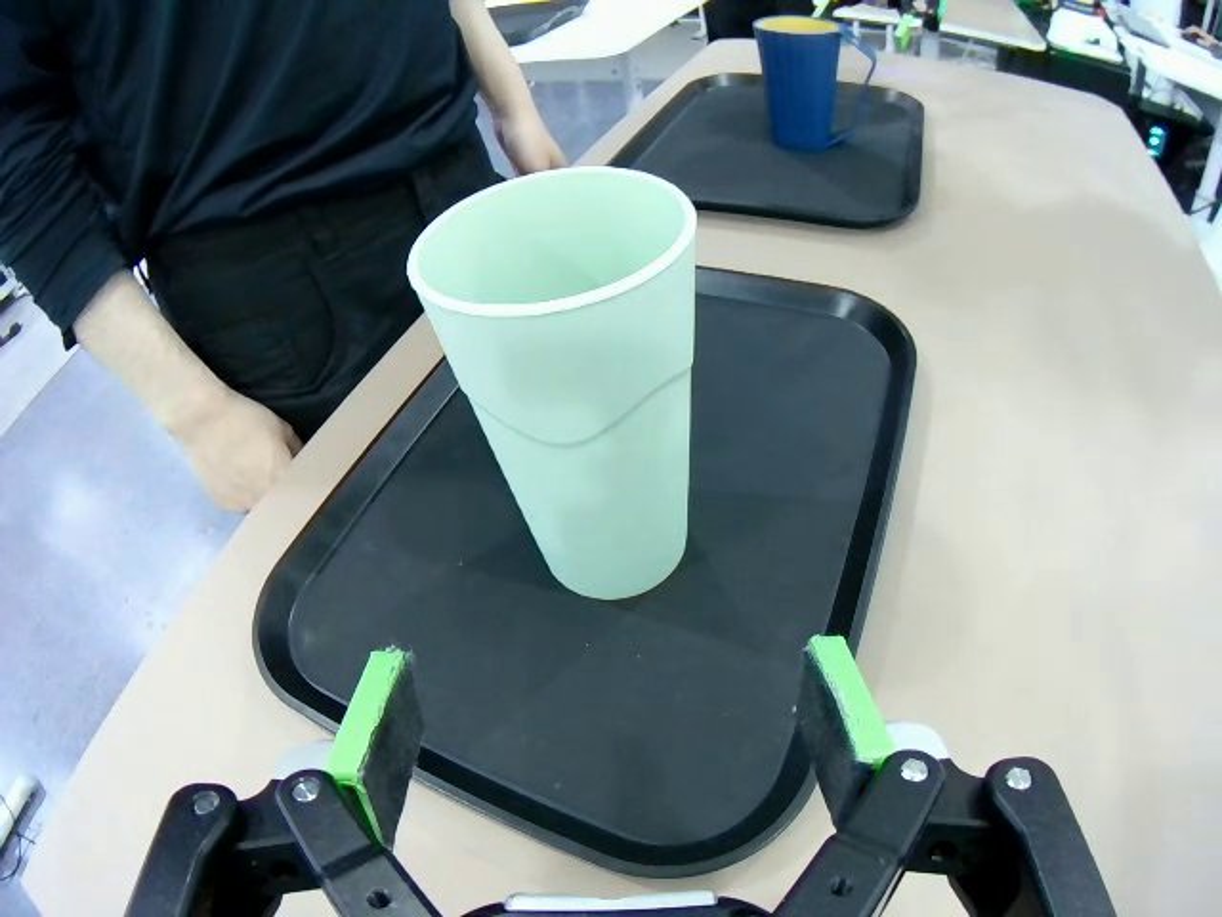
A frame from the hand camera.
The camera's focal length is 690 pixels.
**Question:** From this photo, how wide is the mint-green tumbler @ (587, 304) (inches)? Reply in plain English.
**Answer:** Edge to edge, the mint-green tumbler @ (587, 304) spans 2.9 in.

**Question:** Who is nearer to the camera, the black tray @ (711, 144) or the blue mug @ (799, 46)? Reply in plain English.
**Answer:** Depth-wise, of the black tray @ (711, 144) and the blue mug @ (799, 46), the nearer is the blue mug.

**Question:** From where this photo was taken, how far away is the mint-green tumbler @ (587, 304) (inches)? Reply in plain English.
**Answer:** As far as I can tell, the mint-green tumbler @ (587, 304) is 6.7 in from the camera.

